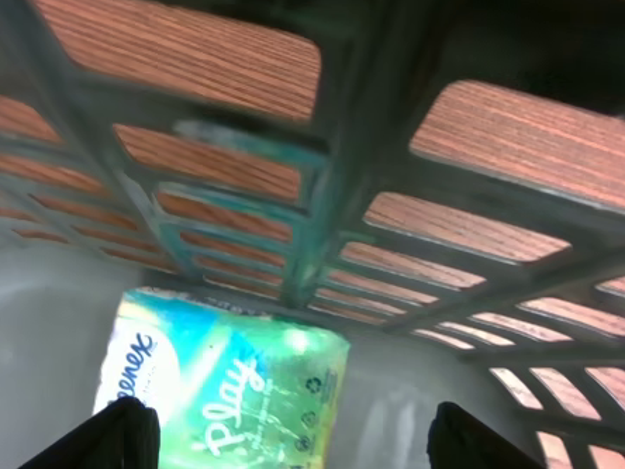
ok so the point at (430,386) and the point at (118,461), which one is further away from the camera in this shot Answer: point at (430,386)
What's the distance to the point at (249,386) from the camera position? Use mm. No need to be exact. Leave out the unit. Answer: 149
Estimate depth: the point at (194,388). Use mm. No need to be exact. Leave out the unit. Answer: 147
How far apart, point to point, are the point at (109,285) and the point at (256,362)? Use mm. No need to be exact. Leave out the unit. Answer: 67
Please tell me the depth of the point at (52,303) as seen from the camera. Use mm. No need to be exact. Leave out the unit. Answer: 169
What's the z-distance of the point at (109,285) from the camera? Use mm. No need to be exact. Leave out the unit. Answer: 171
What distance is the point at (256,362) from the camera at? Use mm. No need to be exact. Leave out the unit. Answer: 151
